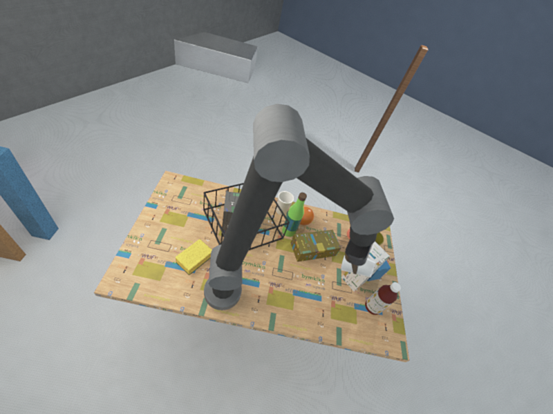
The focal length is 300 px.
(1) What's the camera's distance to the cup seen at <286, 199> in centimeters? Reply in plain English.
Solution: Roughly 130 centimetres.
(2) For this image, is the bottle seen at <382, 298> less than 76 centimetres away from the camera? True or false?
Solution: false
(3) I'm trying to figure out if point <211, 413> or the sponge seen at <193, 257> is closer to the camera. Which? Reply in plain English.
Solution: The sponge seen at <193, 257> sits closer.
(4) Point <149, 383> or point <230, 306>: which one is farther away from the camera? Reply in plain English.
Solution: That would be point <149, 383>.
